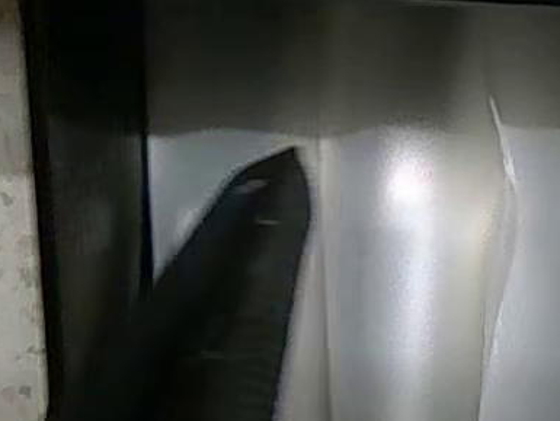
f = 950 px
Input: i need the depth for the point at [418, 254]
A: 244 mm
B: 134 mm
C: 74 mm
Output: B
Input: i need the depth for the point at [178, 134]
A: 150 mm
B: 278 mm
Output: A
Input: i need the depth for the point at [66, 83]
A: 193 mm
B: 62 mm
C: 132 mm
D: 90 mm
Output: C
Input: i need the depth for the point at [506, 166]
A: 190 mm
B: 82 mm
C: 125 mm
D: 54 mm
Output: C
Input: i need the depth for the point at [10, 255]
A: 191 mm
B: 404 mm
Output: A
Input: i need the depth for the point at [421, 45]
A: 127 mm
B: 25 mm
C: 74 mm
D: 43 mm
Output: A
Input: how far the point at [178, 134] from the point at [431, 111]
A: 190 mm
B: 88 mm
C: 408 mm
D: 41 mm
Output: D
